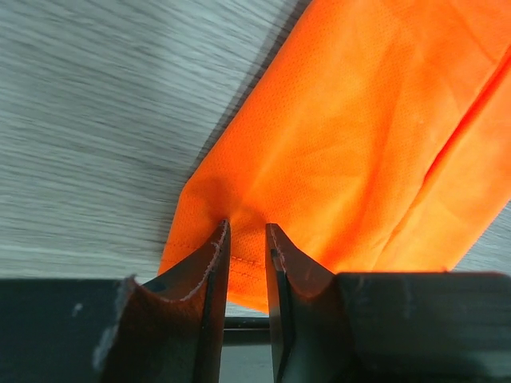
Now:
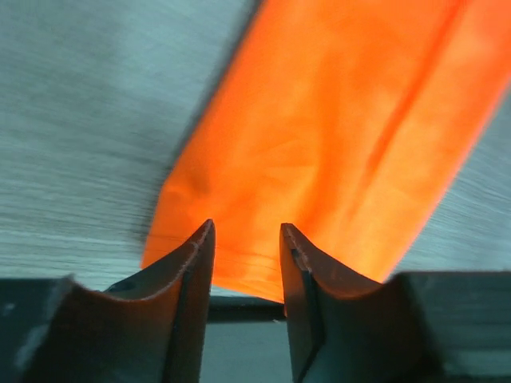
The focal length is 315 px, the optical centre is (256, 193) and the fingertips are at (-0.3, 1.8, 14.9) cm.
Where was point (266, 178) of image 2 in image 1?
[301, 187]
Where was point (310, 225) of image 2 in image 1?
[347, 243]
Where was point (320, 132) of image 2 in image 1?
[371, 139]
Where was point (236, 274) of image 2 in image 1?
[256, 292]
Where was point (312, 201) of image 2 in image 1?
[353, 217]
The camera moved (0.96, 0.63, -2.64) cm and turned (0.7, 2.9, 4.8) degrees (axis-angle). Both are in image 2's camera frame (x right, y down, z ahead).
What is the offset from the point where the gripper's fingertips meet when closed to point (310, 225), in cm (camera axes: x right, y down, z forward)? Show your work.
In image 1: (347, 243)
Lens distortion: small
Without the rotation = (347, 243) rotated by (-0.7, -2.9, -4.8) degrees = (334, 239)
Disparity in x = 334 - 310 = 24 px
Pixels from centre = 334 - 256 = 78 px
Depth = (focal length * move right - pixels from centre * move ahead) / disparity = (315 * 0.96 - 78 * (-2.64)) / 24 = (302.4 - (-205.92)) / 24 = 508.32 / 24 = 21.2 cm
Right of the camera = (x - centre x) * depth / focal length = (310 - 256) * 21.2 / 315 = 3.6 cm
Down from the camera = (y - centre y) * depth / focal length = (225 - 193) * 21.2 / 315 = 2.2 cm
Offset = (right, down, depth) - fingertips = (3.6, 2.2, 21.2) - (-0.3, 1.8, 14.9) = (3.9, 0.4, 6.3) cm
Between the fingers? no
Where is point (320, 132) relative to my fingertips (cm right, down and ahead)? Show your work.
In image 1: (371, 139)
Lens distortion: small
Without the rotation = (371, 139) rotated by (-0.7, -2.9, -4.8) degrees = (348, 135)
Disparity in x = 348 - 320 = 28 px
Pixels from centre = 348 - 256 = 92 px
Depth = (focal length * move right - pixels from centre * move ahead) / disparity = (315 * 0.96 - 92 * (-2.64)) / 28 = (302.4 - (-242.88)) / 28 = 545.28 / 28 = 19.5 cm
Right of the camera = (x - centre x) * depth / focal length = (320 - 256) * 19.5 / 315 = 4.0 cm
Down from the camera = (y - centre y) * depth / focal length = (132 - 193) * 19.5 / 315 = -3.8 cm
Offset = (right, down, depth) - fingertips = (4.0, -3.8, 19.5) - (-0.3, 1.8, 14.9) = (4.3, -5.6, 4.6) cm
Between the fingers? no
